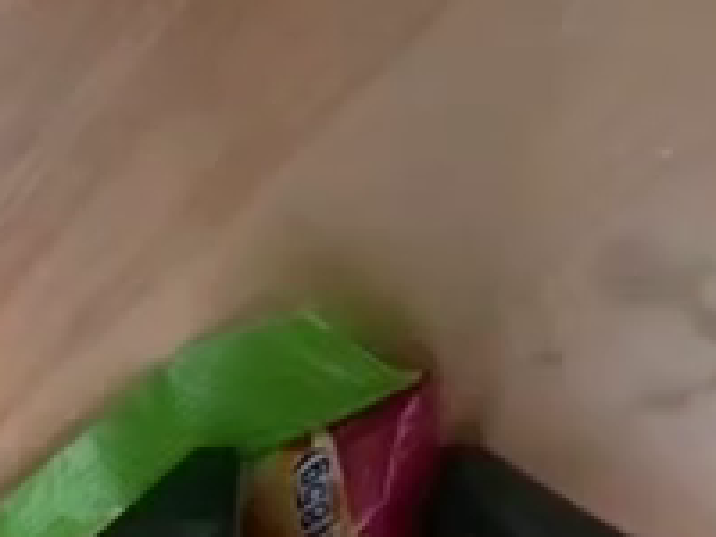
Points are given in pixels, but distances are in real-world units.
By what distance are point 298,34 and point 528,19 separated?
0.59 inches

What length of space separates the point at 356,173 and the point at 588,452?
0.120ft

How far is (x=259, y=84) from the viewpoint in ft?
0.267

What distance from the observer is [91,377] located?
101mm

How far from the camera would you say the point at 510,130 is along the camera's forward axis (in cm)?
8.4

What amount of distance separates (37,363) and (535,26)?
0.051 metres

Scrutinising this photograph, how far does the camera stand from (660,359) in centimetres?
9.8

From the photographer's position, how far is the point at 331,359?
96mm

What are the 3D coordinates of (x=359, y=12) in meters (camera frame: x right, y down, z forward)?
(0.000, -0.017, 0.078)

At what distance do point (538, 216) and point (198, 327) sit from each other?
0.029 meters

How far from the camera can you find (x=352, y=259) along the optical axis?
91mm

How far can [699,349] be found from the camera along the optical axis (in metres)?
0.097

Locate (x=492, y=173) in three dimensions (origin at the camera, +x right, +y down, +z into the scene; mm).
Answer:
(9, -7, 86)

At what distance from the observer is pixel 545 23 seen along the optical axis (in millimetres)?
78

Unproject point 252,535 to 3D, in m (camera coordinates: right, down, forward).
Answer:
(-0.009, 0.023, 0.100)

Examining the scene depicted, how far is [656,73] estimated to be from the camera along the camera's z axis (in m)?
0.081
